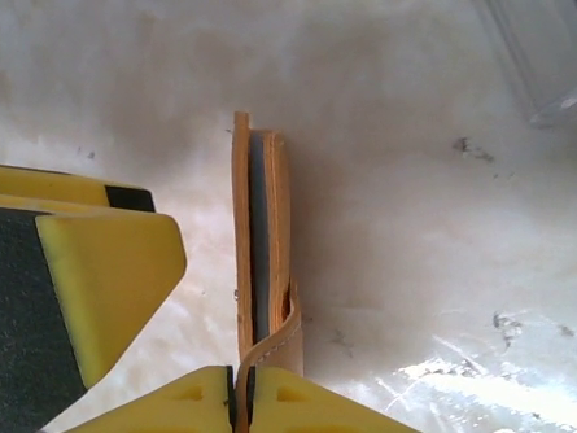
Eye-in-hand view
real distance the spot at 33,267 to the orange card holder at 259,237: 0.095 m
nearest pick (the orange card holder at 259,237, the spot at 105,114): the orange card holder at 259,237
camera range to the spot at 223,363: 0.223 m
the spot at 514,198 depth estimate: 0.156 m
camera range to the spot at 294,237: 0.196 m
